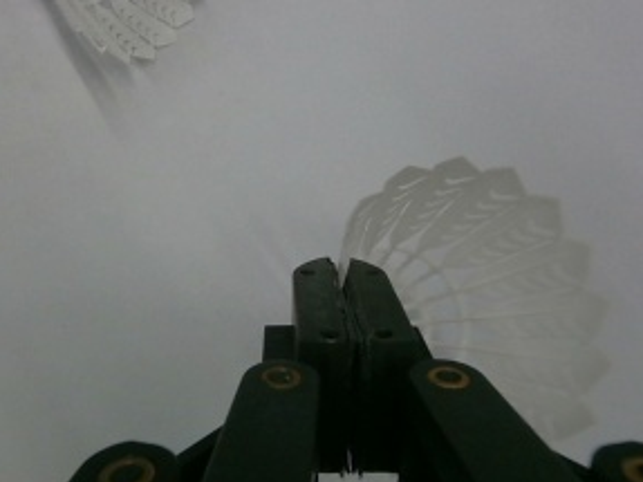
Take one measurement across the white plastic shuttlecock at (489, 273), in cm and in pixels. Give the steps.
Physical size ≈ 9.6 cm
Edges: (381, 192), (605, 361)
Apparent size = √((605 - 381)² + (361 - 192)²) = 281 px
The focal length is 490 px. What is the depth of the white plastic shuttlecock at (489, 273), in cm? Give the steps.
Distance = focal length · physical size / apparent size = 490 · 9.6 / 281 = 16.7 cm
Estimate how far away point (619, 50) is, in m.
0.20
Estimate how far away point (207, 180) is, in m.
0.18
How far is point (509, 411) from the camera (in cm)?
6.6
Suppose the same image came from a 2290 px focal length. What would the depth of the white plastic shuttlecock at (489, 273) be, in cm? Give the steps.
Distance = focal length · physical size / apparent size = 2290 · 9.6 / 281 = 78.2 cm
